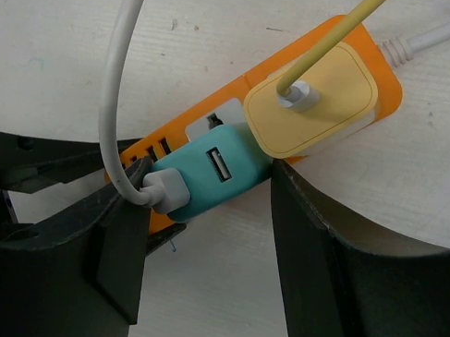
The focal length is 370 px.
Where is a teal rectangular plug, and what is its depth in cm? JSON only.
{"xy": [210, 167], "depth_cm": 13.5}
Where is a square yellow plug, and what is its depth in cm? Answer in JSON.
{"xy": [310, 105], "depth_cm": 12.0}
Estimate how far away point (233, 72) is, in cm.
21.8
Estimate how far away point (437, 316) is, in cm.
4.0
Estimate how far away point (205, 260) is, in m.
0.224
